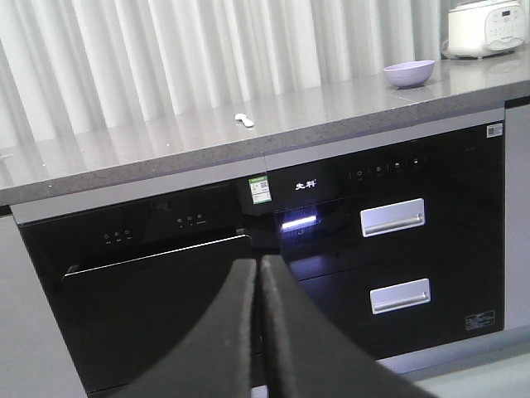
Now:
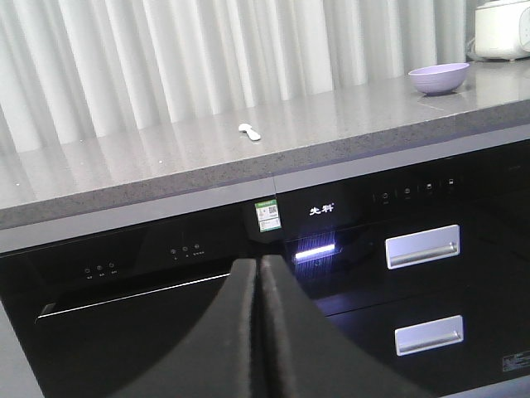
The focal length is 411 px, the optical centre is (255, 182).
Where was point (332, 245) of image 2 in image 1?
[314, 216]
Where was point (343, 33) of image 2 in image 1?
[329, 34]
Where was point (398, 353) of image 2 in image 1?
[374, 312]
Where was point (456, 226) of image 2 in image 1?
[421, 200]
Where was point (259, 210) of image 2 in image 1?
[252, 185]
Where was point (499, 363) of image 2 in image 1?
[463, 322]
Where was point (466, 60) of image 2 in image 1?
[441, 59]
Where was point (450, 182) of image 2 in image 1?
[415, 161]
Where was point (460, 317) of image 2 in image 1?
[427, 280]
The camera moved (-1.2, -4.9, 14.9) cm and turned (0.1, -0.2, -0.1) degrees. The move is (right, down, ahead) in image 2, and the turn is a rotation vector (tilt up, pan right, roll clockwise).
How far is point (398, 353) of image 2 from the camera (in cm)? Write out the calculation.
Same point in image 1: (374, 312)
Lens distortion: small
With the camera's turn undone = (374, 312) rotated by (-0.1, 0.2, 0.1) degrees = (375, 313)
Shift in y = 313 - 353 = -40 px
Pixels from centre = 313 - 182 = 131 px
Depth = (focal length · move down - pixels from centre · move ahead) / shift = (411 · (-4.9) - 131 · 14.9) / (-40) = (-2013.9 - 1951.9) / (-40) = -3965.8 / (-40) = 99.1 cm
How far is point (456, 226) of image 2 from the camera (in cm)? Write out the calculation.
Same point in image 1: (421, 200)
Lens distortion: small
With the camera's turn undone = (421, 200) rotated by (-0.1, 0.2, 0.1) degrees = (423, 201)
Shift in x = 423 - 456 = -33 px
Pixels from centre = 423 - 255 = 168 px
Depth = (focal length · move right - pixels from centre · move ahead) / shift = (411 · (-1.2) - 168 · 14.9) / (-33) = (-493.2 - 2503.2) / (-33) = -2996.4 / (-33) = 90.8 cm
